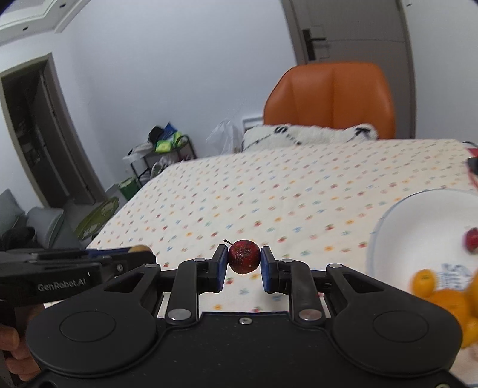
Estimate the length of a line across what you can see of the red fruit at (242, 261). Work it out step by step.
Actual span ≈ 2.1 cm
Edges: (242, 240), (242, 274)
Span in the image = 274 - 240 = 34 px
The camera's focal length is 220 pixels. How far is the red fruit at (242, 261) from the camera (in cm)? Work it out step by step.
Depth = focal length · actual span / span in the image = 220 · 2.1 / 34 = 13.6 cm
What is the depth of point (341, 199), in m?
0.270
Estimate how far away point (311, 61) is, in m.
1.274
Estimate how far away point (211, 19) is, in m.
1.234
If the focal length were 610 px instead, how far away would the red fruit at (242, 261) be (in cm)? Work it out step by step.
Depth = focal length · actual span / span in the image = 610 · 2.1 / 34 = 37.7 cm
